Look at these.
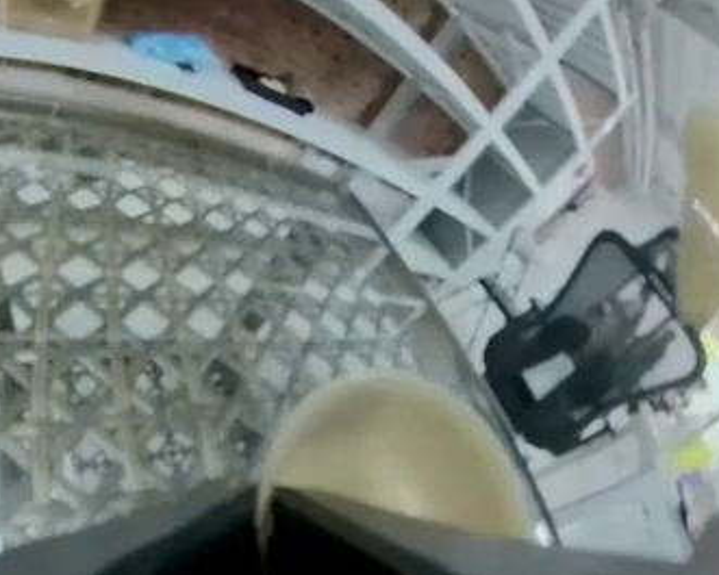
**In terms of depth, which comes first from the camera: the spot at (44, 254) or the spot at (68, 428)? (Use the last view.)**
spot at (68, 428)

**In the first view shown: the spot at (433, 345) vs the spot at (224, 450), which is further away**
spot at (433, 345)

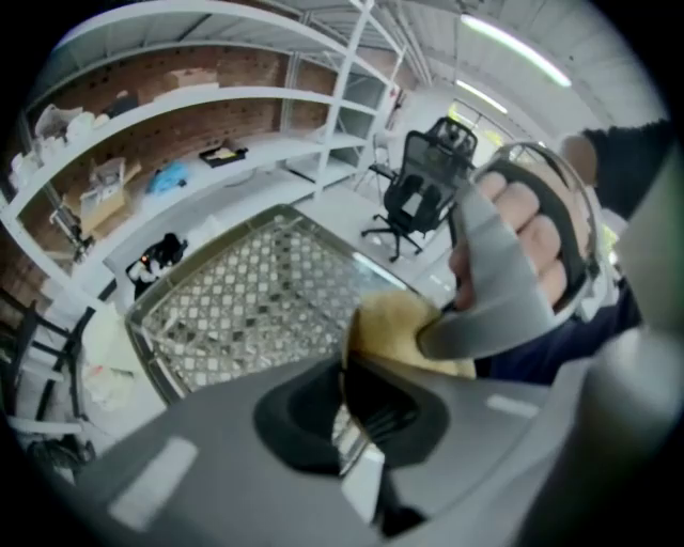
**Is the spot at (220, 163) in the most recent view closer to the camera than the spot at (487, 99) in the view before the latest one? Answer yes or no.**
Yes

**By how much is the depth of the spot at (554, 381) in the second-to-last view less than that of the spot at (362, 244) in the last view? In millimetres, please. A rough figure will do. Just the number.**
361

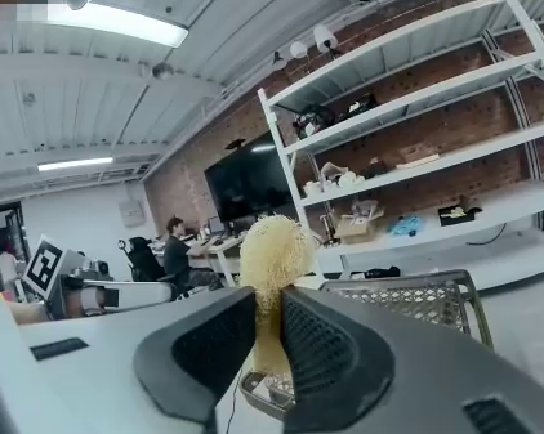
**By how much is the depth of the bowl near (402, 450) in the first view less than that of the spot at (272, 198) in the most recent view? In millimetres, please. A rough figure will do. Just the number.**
1583

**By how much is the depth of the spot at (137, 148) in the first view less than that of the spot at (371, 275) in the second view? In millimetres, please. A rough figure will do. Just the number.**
203

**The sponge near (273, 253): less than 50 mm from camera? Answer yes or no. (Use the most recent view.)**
No

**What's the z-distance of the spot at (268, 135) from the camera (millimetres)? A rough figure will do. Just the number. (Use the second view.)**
1021

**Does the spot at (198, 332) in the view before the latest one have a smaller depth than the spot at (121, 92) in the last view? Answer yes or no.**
Yes

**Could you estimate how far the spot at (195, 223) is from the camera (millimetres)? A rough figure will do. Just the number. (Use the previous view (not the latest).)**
837

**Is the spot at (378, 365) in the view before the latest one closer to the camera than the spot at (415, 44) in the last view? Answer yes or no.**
Yes

